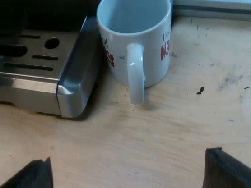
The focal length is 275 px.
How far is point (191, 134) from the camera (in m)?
0.32
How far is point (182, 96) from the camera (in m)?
0.35
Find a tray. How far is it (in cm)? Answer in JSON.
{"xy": [26, 67], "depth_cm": 33.3}
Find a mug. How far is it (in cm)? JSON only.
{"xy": [135, 45], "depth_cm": 29.3}
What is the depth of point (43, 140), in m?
0.34
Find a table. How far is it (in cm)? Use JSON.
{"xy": [108, 139], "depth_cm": 33.0}
